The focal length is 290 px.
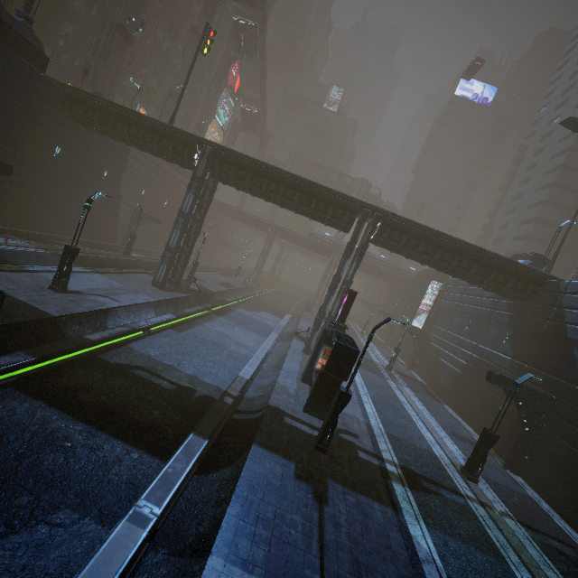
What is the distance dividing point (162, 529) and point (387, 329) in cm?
4842

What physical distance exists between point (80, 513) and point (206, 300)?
76.6 ft

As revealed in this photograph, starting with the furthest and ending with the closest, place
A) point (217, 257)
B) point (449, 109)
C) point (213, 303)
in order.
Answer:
point (449, 109) → point (217, 257) → point (213, 303)

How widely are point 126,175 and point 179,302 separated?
769 inches

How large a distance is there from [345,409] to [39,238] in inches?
1065

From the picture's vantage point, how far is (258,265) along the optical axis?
60.7 meters

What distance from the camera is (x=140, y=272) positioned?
26719mm

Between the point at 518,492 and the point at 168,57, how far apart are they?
65.0 metres

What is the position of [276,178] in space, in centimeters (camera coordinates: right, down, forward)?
(-91, -828, 2162)

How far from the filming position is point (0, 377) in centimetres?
923

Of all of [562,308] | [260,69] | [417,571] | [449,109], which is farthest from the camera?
[449,109]

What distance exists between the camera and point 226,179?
22906 mm

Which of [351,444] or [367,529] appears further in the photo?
[351,444]

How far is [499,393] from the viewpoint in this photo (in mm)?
20062

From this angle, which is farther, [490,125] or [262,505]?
[490,125]

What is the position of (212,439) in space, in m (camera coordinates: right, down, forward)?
(-2.77, 5.45, 10.48)

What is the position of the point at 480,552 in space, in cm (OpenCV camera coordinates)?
(602, 829, 910)

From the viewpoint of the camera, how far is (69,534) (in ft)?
20.3

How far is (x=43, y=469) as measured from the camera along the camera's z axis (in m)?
7.27

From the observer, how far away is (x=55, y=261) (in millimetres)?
19812

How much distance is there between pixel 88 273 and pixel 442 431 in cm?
2600

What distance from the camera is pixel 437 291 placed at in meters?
37.3

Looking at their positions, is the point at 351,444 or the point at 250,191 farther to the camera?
the point at 250,191
